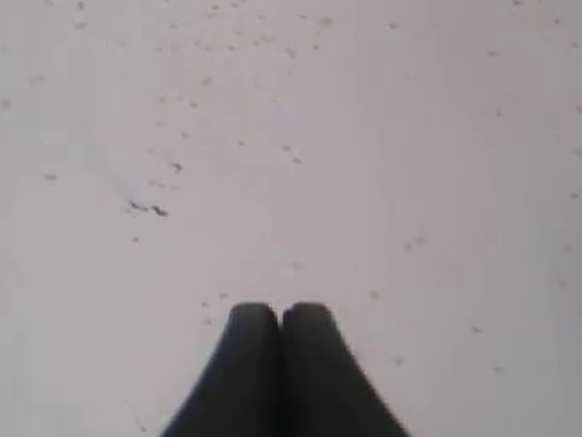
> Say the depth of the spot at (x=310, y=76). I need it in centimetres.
Approximately 28.2 centimeters
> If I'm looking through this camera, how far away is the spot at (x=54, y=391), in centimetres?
Approximately 27.8 centimeters
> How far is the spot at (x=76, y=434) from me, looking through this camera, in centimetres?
Approximately 27.4 centimeters
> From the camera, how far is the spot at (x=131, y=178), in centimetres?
Approximately 28.8 centimeters
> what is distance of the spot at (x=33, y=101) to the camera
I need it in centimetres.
Approximately 30.1 centimeters
